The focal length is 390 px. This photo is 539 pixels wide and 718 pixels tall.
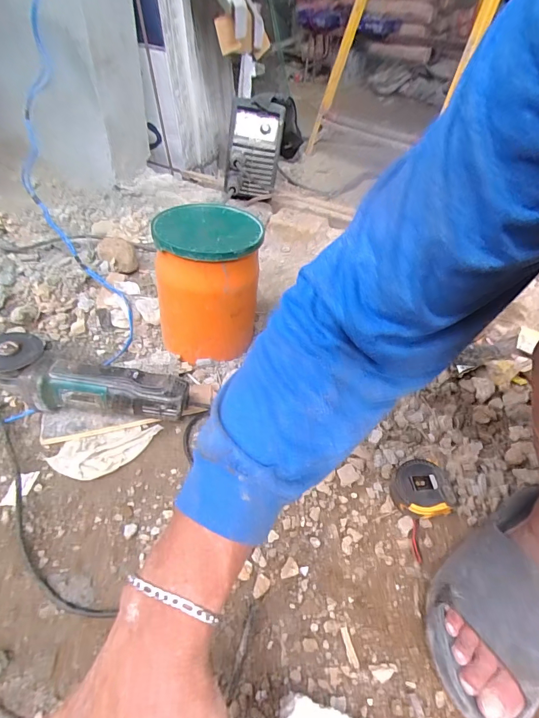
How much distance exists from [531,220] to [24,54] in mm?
1313

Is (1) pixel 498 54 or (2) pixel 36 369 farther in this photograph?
(2) pixel 36 369

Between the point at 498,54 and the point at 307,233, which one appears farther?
the point at 307,233

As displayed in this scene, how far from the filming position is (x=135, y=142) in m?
1.177

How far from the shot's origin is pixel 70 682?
14.06 inches

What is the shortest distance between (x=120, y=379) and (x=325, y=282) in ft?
1.255

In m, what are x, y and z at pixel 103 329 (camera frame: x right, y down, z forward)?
(-0.314, -0.055, 0.733)

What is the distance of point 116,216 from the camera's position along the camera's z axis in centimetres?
106.9

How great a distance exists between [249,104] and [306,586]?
3.443 feet

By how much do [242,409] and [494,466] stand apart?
47.9 centimetres

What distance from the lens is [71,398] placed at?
0.534 meters

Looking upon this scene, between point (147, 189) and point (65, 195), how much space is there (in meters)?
0.259

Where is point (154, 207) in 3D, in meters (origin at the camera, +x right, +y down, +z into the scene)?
(-0.325, -0.429, 1.098)

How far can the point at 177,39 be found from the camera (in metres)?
1.107

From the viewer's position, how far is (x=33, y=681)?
0.357 metres

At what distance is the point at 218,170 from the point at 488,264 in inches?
57.75

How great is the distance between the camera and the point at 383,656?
389 mm

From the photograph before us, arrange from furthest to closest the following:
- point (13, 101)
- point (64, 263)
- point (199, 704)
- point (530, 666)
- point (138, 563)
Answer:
point (13, 101), point (64, 263), point (138, 563), point (530, 666), point (199, 704)

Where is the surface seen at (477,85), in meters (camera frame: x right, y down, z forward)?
(0.091, -0.119, 0.169)

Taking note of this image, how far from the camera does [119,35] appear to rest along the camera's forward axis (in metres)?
1.044

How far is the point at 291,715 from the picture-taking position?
0.278 metres

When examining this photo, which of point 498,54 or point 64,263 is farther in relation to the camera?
point 64,263

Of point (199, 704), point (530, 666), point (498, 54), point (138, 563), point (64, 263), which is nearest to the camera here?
point (498, 54)
